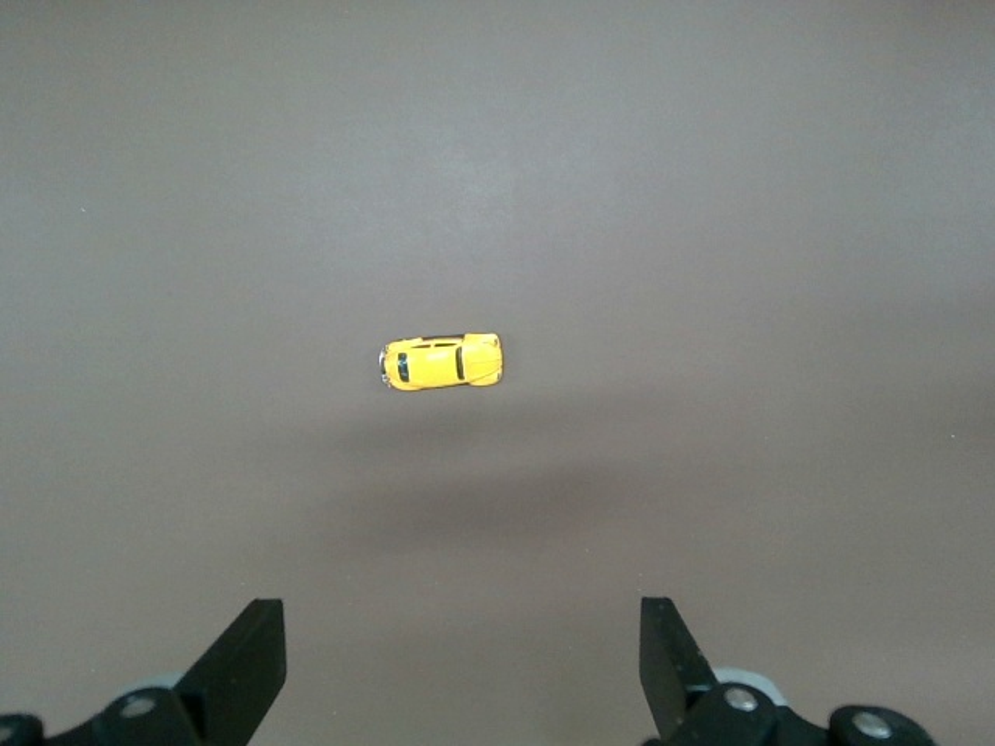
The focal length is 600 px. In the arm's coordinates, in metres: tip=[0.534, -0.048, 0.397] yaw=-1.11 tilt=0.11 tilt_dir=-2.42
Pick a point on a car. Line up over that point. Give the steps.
Car: at (415, 364)
Spot straight below the gripper: (478, 366)
Error right in the image ≈ -0.055 m
Error up in the image ≈ 0.005 m
Image right, in the arm's axes = (cos(yaw), sin(yaw)) = (cos(-1.11), sin(-1.11)) = (0.445, -0.896)
Image up, in the arm's axes = (-sin(yaw), cos(yaw)) = (0.896, 0.445)
Move = error right · image right + error up · image up = -0.055 · (0.445, -0.896) + 0.005 · (0.896, 0.445) = (-0.020, 0.052) m
Goal = tip + move = (0.534, -0.048) + (-0.020, 0.052) = (0.514, 0.004) m
Distance to move = √((-0.020)² + 0.052²) = 0.056 m
Lined up to begin with (within 0.02 m)? 0.056 ≥ 0.02, so no
